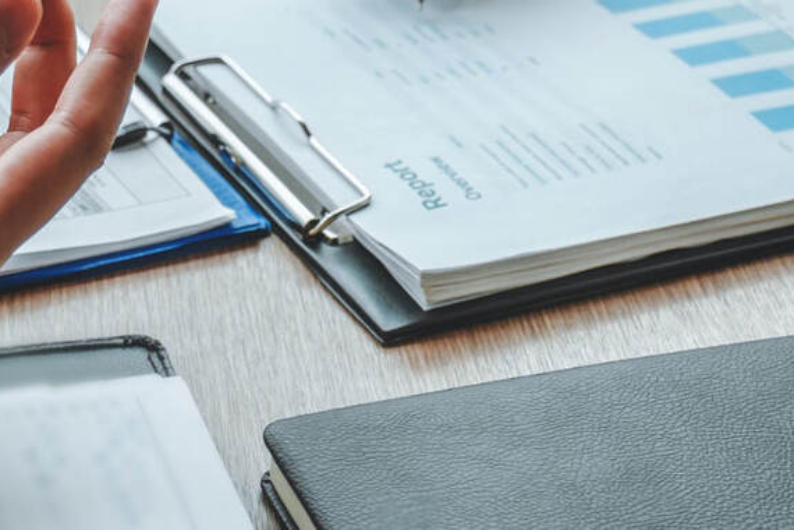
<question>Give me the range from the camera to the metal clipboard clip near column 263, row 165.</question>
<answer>63.6 centimetres</answer>
